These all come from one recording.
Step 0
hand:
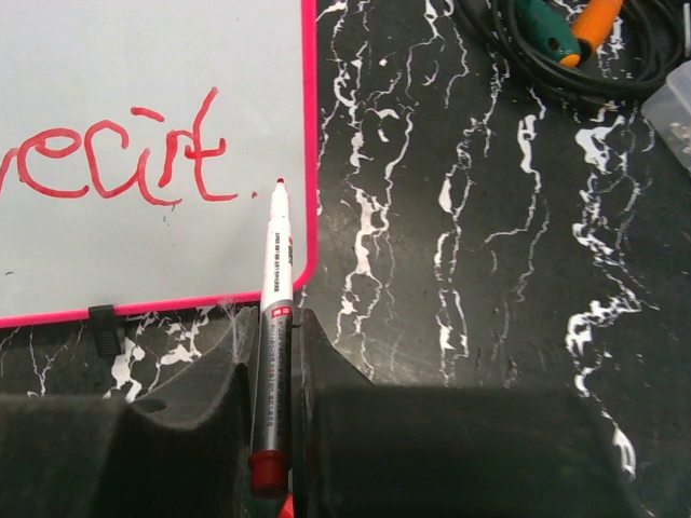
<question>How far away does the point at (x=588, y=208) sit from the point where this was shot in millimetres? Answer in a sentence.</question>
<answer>I'd say 356 mm.</answer>
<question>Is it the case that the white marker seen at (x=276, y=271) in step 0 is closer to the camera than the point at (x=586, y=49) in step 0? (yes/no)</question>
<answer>yes</answer>
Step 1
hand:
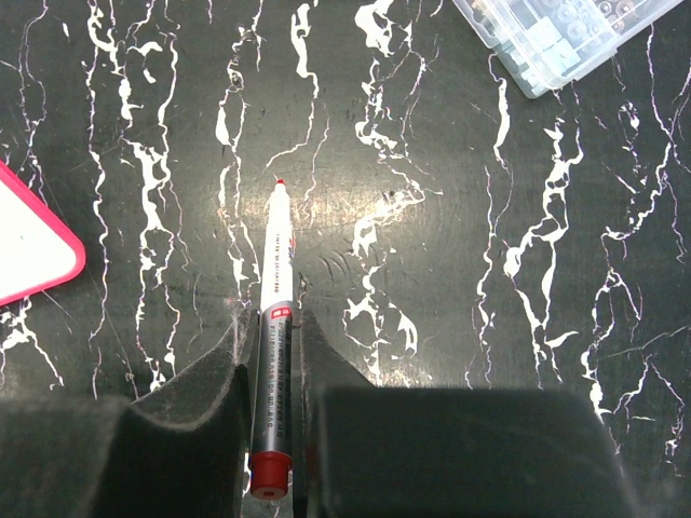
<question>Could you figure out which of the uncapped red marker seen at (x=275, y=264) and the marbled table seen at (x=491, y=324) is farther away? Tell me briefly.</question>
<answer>the marbled table</answer>
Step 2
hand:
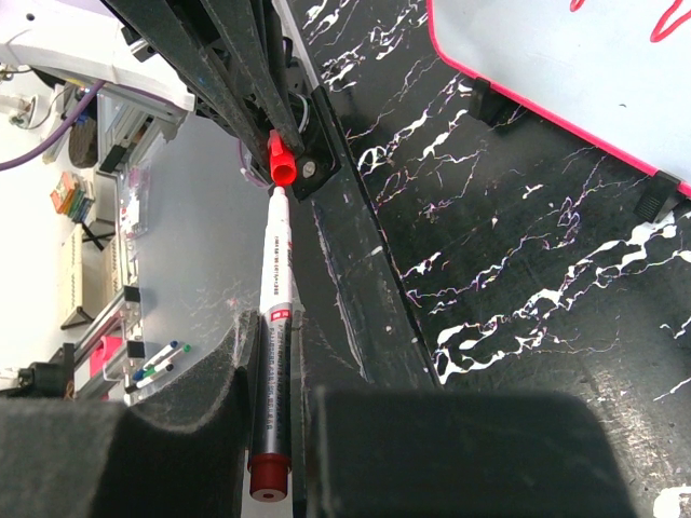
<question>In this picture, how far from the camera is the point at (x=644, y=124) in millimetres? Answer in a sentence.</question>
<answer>It's 280 mm away.</answer>
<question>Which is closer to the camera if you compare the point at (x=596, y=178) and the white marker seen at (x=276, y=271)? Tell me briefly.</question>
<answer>The white marker seen at (x=276, y=271).</answer>
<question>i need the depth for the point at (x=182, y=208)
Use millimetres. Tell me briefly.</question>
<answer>Maybe 763 mm.</answer>
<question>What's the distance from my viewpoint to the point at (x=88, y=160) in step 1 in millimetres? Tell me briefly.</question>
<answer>316 mm from the camera.</answer>
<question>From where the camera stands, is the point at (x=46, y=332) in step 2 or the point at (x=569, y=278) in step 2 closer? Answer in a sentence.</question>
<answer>The point at (x=569, y=278) in step 2 sits closer.</answer>
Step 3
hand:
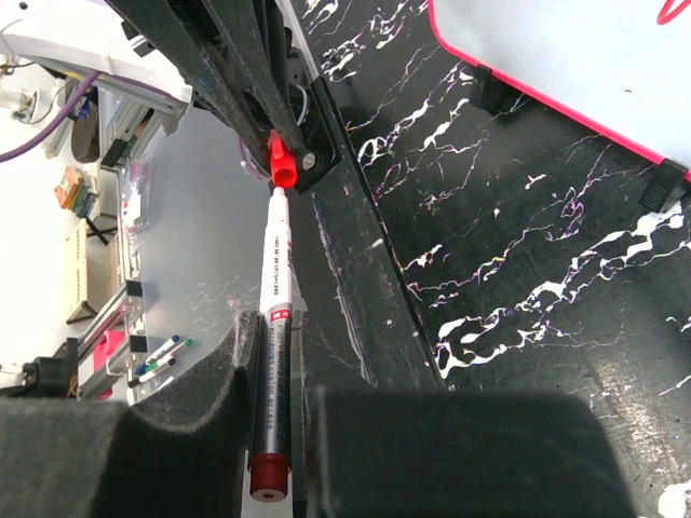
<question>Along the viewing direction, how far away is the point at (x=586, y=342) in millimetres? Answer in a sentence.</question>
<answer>I'd say 316 mm.</answer>
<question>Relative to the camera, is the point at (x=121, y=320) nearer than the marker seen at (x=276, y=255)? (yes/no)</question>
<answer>no</answer>
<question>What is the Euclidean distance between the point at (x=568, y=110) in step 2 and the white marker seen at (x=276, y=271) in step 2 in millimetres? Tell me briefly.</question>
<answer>Best guess: 258 mm.</answer>
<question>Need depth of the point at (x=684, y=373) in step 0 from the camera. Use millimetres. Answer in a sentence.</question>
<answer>The depth is 325 mm.</answer>
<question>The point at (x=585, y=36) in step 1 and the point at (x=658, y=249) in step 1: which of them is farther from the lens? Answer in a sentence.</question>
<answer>The point at (x=658, y=249) in step 1 is the farther one.</answer>
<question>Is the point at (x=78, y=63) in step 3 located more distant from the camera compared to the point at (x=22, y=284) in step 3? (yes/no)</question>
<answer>no</answer>
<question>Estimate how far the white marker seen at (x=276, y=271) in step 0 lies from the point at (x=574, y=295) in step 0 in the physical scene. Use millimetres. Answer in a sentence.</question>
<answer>That's roughly 251 mm.</answer>
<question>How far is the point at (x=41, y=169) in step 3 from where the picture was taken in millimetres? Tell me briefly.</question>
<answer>Maybe 2641 mm.</answer>
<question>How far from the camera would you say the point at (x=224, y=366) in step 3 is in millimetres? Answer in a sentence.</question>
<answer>The point at (x=224, y=366) in step 3 sits about 92 mm away.</answer>
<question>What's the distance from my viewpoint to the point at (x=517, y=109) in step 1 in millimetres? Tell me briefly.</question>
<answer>343 mm from the camera.</answer>
